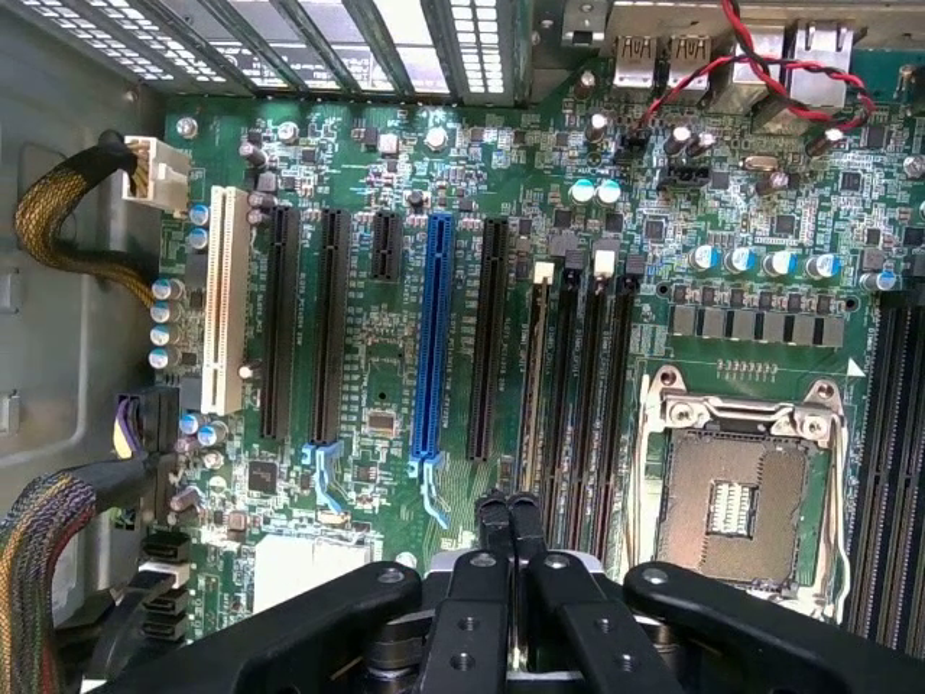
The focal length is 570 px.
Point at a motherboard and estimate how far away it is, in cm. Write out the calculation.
Pixel: (428, 307)
Edge pixels: (152, 363), (876, 343)
Size in pixels = sqrt((876 - 152)^2 + (363 - 343)^2) = 724 px
True size: about 27.2 cm
Depth = focal length * true size / size in pixels = 570 * 27.2 / 724 = 21.4 cm
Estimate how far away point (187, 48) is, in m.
0.183
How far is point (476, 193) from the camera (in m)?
0.214
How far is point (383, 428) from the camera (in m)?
0.224
